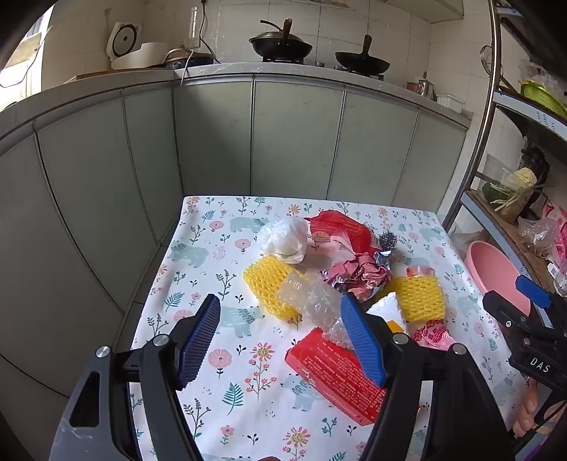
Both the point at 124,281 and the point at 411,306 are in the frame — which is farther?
the point at 124,281

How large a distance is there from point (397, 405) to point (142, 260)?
0.89m

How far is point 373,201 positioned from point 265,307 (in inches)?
42.78

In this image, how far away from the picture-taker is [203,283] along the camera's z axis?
251mm

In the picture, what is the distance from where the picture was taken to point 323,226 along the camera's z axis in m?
0.28

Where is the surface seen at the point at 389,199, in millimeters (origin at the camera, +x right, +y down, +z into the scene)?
(613, -235, 1112)

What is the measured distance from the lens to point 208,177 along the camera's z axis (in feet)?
3.39

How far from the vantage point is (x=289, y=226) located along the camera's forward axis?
250 mm

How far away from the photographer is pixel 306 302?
0.583ft

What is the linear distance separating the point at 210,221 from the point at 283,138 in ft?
2.38

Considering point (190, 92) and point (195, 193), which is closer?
point (190, 92)

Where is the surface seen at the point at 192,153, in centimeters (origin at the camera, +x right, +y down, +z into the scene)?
(-43.0, -42.6, 94.0)

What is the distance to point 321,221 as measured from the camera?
0.27 metres

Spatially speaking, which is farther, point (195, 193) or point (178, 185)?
point (195, 193)

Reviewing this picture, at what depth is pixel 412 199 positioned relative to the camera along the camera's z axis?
3.606 feet

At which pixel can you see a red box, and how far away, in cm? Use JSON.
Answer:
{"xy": [337, 376], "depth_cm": 15.6}

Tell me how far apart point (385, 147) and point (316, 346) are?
103.5 centimetres

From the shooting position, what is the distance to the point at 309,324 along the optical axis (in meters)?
0.22
